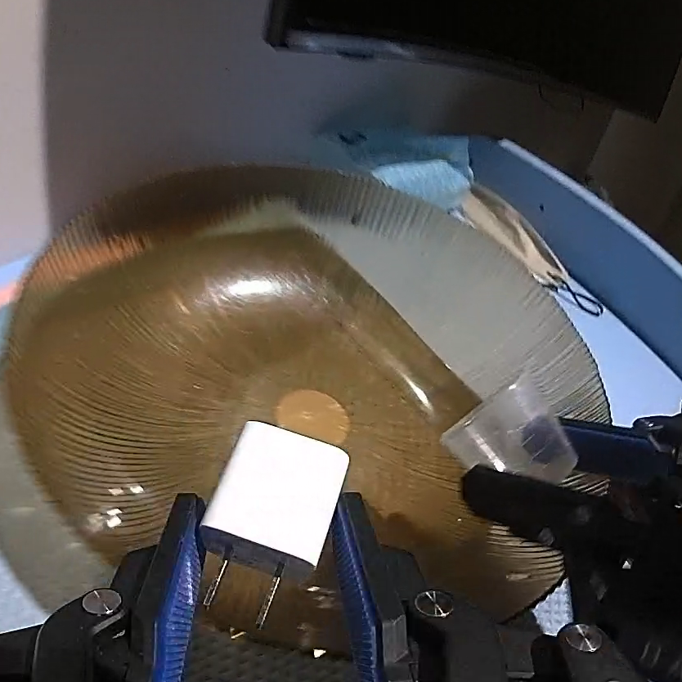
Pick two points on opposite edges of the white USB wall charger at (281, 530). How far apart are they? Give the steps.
True size ≈ 2.7 cm
Edge pixels: (207, 503), (323, 545)
Size in pixels = sqrt((323 - 207)^2 + (545 - 503)^2) = 123 px
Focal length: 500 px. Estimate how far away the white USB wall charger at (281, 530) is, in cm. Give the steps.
Depth = focal length * true size / size in pixels = 500 * 2.7 / 123 = 11.0 cm
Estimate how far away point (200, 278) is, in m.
0.275
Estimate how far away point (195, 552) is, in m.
0.104
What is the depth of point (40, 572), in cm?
18.3
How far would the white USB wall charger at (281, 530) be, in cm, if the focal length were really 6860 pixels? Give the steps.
Depth = focal length * true size / size in pixels = 6860 * 2.7 / 123 = 150.6 cm
